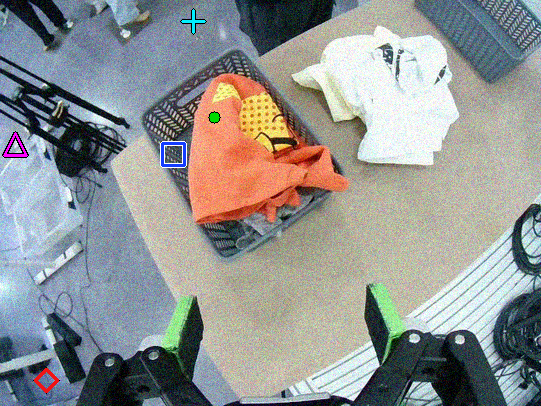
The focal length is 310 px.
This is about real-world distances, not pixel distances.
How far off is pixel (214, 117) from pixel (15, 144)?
2.393 m
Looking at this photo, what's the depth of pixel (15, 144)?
1.779 m
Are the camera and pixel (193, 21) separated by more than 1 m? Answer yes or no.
yes
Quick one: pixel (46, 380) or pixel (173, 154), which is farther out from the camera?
pixel (46, 380)
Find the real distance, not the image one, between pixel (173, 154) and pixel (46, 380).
2.131 m
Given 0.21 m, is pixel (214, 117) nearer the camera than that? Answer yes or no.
no
